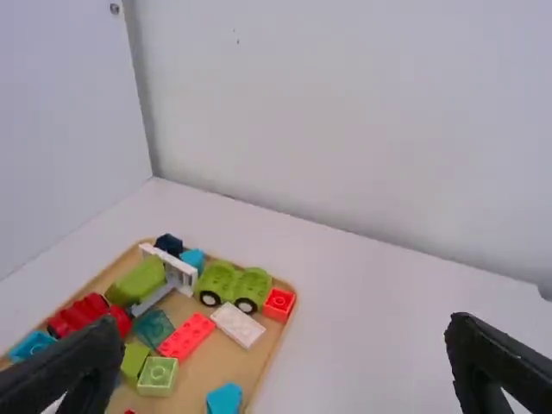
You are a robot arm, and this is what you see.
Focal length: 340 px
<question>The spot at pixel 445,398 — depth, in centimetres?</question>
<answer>About 36.5 centimeters</answer>
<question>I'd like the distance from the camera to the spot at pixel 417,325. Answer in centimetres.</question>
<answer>About 44.1 centimeters</answer>
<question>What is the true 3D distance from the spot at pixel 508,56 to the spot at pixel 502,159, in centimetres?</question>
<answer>About 13.6 centimeters</answer>
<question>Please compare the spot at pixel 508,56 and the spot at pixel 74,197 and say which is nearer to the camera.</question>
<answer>The spot at pixel 508,56</answer>
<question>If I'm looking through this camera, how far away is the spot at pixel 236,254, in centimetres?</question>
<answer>About 52.9 centimeters</answer>
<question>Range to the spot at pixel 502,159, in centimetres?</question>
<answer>About 47.1 centimeters</answer>
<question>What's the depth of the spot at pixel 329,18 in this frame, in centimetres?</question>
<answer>About 46.1 centimeters</answer>
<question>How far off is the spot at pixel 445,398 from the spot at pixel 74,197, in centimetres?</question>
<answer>About 58.4 centimeters</answer>
